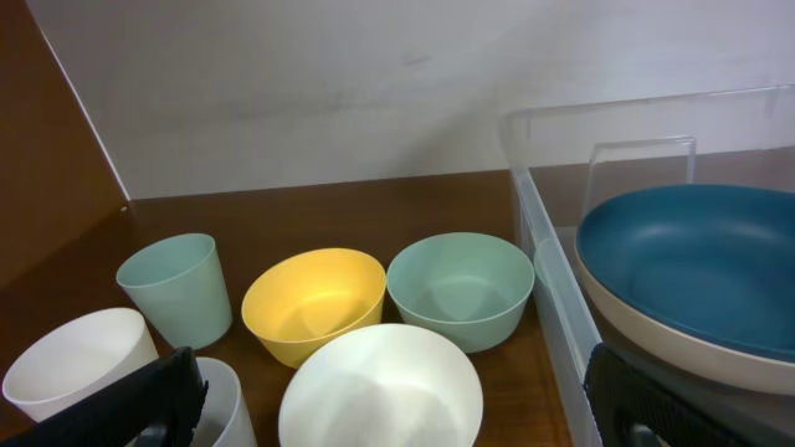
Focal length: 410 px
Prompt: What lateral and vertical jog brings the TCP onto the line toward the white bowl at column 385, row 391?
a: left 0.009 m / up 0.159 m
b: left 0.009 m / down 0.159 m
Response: b

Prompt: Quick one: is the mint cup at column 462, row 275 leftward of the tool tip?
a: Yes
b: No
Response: b

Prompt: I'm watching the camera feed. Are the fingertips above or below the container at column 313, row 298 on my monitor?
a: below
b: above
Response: a

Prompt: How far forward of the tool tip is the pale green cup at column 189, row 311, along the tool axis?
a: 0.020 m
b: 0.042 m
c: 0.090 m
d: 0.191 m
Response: d

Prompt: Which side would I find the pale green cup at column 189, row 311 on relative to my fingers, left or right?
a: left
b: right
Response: a

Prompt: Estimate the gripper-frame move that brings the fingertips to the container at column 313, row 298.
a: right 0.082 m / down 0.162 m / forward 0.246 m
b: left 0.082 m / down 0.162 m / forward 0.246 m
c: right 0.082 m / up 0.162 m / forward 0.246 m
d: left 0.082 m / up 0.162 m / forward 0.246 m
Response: b

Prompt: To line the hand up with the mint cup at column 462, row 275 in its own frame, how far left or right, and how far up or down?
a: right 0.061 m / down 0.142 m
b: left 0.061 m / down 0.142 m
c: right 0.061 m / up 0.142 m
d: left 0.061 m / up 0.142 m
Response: a

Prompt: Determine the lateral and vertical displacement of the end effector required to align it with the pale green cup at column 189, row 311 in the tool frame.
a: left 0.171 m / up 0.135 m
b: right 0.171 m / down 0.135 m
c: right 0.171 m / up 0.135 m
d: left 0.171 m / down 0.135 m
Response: d

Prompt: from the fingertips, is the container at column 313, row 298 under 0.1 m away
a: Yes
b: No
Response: b

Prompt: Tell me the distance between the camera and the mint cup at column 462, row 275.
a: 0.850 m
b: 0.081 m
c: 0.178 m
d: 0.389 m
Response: d

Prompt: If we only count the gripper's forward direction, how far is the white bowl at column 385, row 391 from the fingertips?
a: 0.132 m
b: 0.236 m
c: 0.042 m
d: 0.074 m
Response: a

